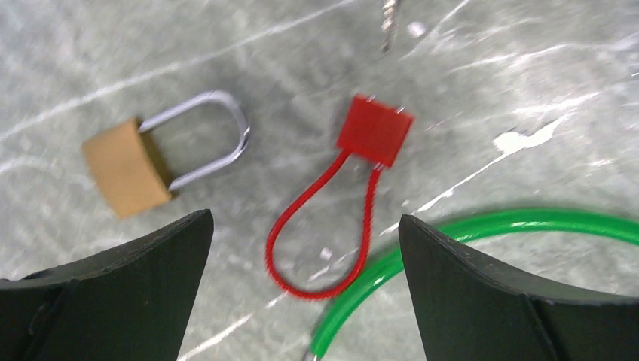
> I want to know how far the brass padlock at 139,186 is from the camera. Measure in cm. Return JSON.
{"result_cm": 20.9}
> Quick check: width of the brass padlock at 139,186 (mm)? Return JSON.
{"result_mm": 47}
